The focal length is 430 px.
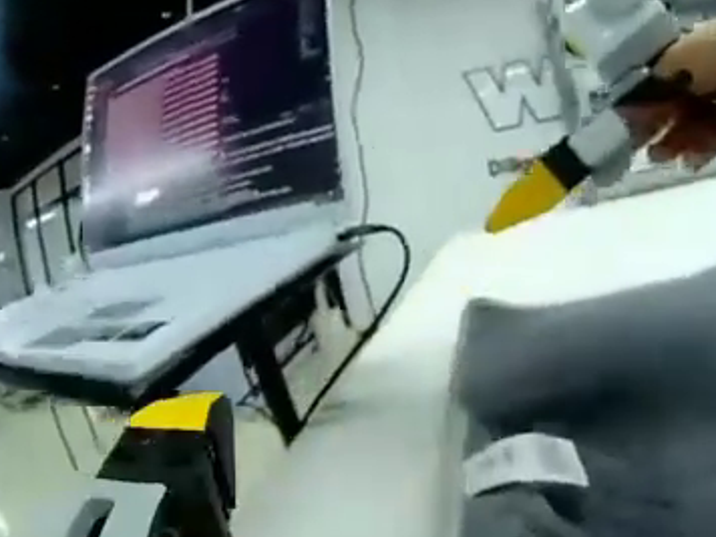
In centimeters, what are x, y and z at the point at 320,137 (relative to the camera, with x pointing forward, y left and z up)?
(33.9, 3.3, 10.5)

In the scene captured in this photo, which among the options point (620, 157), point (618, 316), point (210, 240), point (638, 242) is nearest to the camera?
point (620, 157)

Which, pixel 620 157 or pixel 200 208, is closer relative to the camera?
pixel 620 157

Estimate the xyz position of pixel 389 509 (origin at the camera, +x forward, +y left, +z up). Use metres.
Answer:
(0.191, -0.008, -0.121)

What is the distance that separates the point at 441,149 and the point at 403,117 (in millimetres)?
374

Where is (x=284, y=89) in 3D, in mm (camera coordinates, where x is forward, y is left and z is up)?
(348, 71, 151)

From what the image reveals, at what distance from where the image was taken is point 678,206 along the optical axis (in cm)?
67.4

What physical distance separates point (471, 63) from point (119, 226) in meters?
2.946

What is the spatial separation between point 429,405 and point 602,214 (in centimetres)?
76.8

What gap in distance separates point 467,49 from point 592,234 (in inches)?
103.07

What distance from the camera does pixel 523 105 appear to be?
2710mm

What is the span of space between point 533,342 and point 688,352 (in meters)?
0.133

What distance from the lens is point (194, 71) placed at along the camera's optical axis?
0.383 meters

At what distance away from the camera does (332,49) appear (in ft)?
1.097

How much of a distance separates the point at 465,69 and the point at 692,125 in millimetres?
2971

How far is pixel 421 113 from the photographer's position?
292.8cm

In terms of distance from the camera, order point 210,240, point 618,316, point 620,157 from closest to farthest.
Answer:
point 620,157 < point 618,316 < point 210,240

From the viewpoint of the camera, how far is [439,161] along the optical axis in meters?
2.943

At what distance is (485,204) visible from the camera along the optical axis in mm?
2892

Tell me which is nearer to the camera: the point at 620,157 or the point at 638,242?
the point at 620,157

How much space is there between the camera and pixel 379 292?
3194mm

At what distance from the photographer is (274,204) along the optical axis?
356mm

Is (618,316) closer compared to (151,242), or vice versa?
(618,316)
